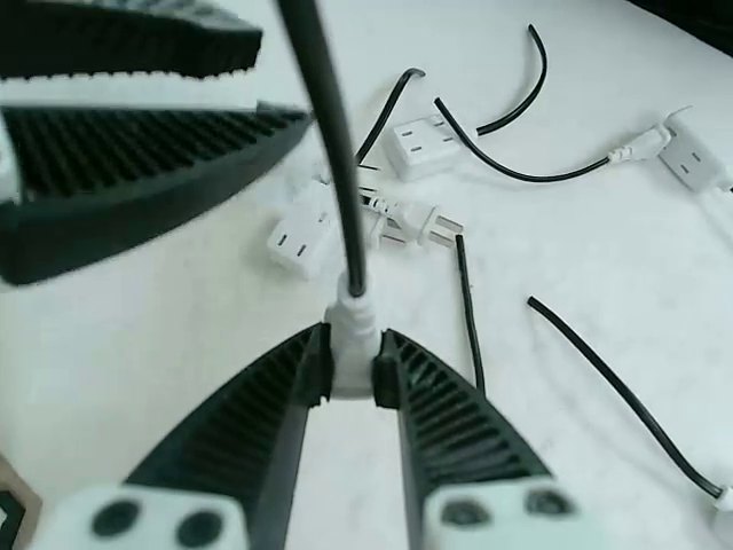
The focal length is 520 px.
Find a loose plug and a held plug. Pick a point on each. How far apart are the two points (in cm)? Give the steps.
Loose plug: at (418, 218), depth ≈ 30.3 cm
Held plug: at (349, 320), depth ≈ 11.8 cm
Gap across the image ≈ 5.3 cm
Depth gap = 30.3 - 11.8 = 18.5 cm
Distance = √(gap across the image² + depth gap²) = √(5.3² + 18.5²) = 19.2 cm
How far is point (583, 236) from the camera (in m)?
0.308
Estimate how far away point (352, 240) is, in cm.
10.4
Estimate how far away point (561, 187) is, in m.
0.322
